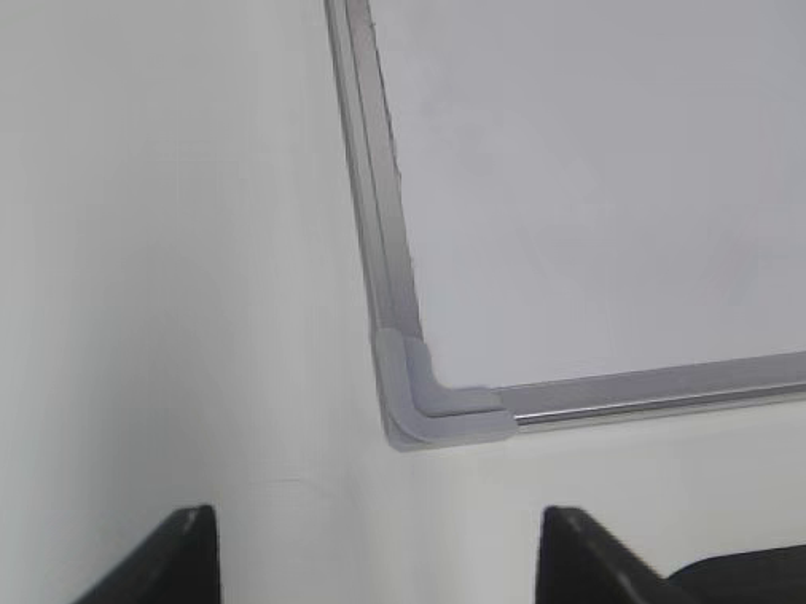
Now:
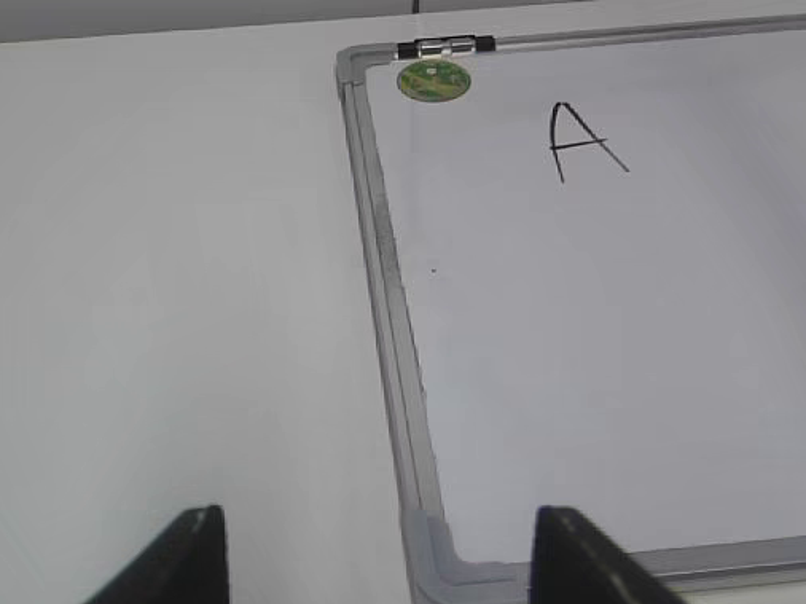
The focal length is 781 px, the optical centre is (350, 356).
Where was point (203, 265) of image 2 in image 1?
out of view
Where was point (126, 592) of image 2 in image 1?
on the gripper
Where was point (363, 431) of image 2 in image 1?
[326, 225]
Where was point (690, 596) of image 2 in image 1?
[688, 416]
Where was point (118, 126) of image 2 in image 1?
out of view
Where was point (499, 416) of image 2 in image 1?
[488, 204]
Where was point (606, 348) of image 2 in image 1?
[622, 109]
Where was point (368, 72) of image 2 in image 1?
out of view
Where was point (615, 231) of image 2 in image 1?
out of view
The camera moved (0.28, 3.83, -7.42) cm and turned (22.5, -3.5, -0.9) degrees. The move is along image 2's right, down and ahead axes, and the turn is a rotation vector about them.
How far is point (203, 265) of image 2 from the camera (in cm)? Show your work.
Same point in image 1: out of view, so can't triangulate
Depth ≈ 48.5 cm
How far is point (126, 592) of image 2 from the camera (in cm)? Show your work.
Same point in image 1: it moves with the camera, so can't triangulate
Depth ≈ 9.1 cm
